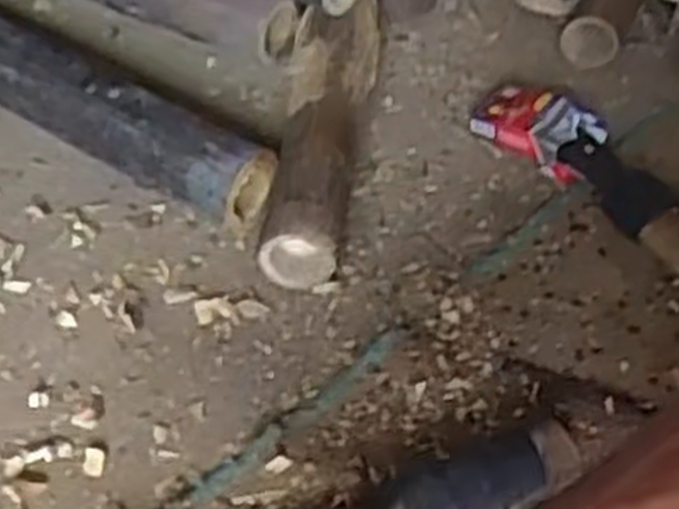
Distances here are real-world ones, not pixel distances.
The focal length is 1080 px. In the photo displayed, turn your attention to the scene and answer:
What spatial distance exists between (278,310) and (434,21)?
1.337ft

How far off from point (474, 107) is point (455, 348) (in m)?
0.292

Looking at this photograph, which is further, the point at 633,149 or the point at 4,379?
the point at 633,149

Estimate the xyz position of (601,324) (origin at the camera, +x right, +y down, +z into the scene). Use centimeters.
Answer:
(19.3, 5.2, 80.0)

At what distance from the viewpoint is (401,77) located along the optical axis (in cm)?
101.6

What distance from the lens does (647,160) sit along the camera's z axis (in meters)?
0.925

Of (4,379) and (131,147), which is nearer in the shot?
(4,379)

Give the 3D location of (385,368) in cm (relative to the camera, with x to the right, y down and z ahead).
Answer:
(3.2, 7.9, 75.0)

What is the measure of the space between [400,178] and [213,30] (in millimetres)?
228

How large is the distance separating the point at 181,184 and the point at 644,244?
1.195ft

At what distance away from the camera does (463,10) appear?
3.552ft

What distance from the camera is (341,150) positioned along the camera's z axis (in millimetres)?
848

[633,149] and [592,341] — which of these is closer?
[592,341]

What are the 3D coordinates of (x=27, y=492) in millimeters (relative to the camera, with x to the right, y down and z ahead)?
(-194, 149, 668)

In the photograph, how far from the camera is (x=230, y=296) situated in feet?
2.629

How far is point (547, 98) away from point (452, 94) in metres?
0.092

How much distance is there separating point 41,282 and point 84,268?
0.034m

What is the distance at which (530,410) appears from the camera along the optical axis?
73.7 centimetres

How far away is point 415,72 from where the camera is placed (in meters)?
1.023

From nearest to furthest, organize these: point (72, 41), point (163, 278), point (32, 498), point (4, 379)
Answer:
point (32, 498)
point (4, 379)
point (163, 278)
point (72, 41)

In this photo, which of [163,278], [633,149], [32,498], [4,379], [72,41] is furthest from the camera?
[72,41]

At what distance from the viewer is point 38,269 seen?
2.644 ft

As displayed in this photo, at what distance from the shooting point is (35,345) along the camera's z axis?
760 mm
